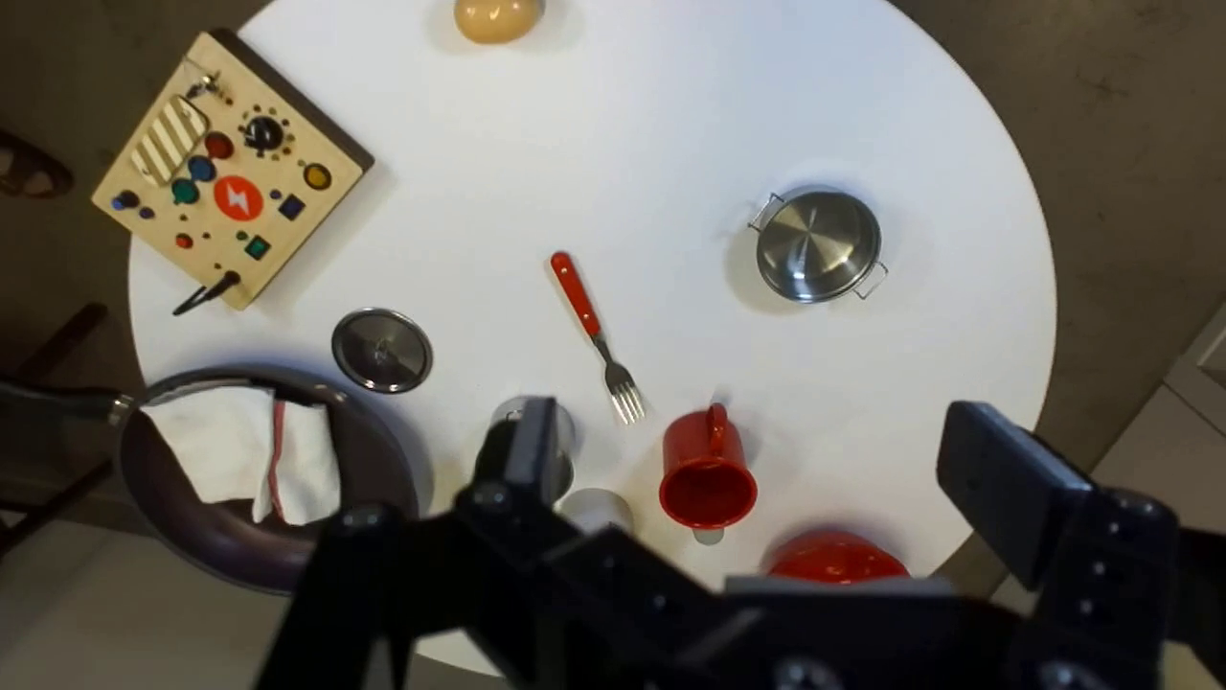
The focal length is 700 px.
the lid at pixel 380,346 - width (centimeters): 9.9
